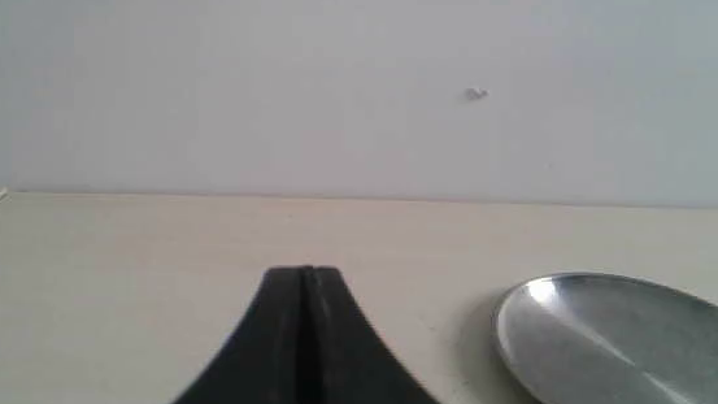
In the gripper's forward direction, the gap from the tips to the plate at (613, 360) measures 26.5 cm.
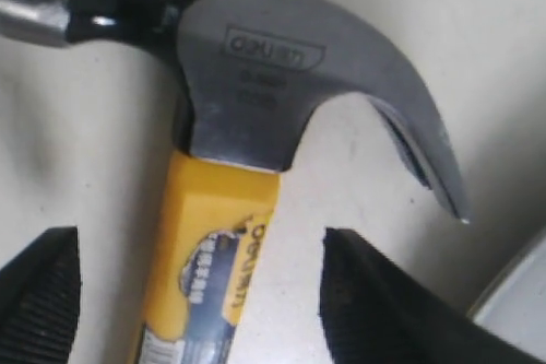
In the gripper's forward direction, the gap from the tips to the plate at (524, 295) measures 2.8 cm.
